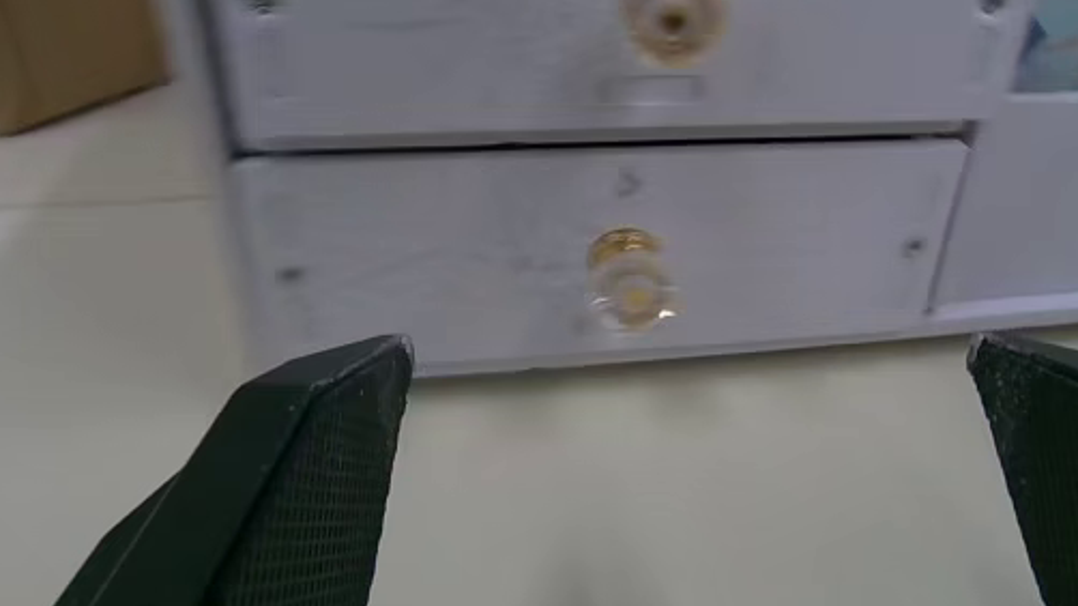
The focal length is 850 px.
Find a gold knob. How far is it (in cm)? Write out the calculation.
Position in the image: (673, 7)
Edge pixels: (623, 12), (724, 12)
Size in pixels = 724 - 623 = 101 px
True size: about 1.9 cm
Depth = focal length * true size / size in pixels = 850 * 1.9 / 101 = 16.0 cm
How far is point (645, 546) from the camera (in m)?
0.153
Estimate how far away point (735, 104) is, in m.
0.161
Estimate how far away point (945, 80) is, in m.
0.168
